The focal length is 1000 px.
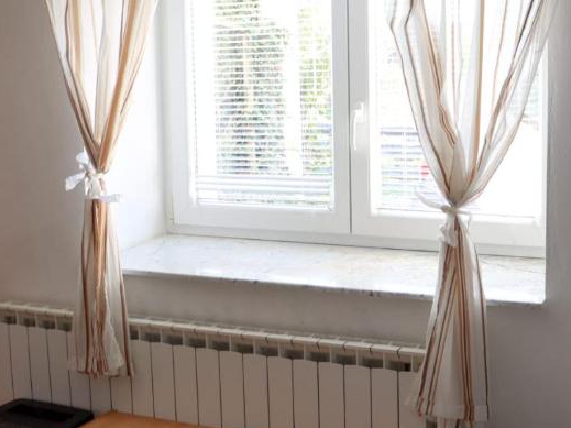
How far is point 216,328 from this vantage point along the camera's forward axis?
3287 millimetres

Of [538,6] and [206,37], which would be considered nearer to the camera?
[538,6]

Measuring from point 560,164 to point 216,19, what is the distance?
1.51m

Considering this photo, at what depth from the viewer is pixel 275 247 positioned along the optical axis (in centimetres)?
371

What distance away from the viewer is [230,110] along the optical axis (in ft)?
12.4

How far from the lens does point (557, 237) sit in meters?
2.84

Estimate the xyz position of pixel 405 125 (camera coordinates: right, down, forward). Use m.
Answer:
(0.42, -0.31, 3.47)

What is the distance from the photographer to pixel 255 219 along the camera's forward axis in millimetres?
3786

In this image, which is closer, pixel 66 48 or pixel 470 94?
pixel 470 94

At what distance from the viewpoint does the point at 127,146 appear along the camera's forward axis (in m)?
3.66

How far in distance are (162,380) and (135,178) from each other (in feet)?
2.55

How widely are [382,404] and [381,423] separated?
2.4 inches

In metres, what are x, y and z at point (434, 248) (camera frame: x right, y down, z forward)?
(0.52, 0.12, 3.50)

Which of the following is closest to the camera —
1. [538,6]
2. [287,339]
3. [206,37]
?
[538,6]

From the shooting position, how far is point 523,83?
2.75 m

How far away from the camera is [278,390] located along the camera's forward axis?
10.5 ft

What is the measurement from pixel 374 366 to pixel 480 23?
3.55 ft

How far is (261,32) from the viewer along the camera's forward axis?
366 centimetres

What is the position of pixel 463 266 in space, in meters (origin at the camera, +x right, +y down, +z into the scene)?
(0.50, 0.15, 2.82)

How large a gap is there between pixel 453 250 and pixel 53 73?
1585mm

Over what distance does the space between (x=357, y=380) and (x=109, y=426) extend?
876mm

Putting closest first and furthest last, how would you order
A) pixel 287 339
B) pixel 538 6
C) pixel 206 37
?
pixel 538 6 < pixel 287 339 < pixel 206 37

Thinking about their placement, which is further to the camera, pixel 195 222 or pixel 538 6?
pixel 195 222
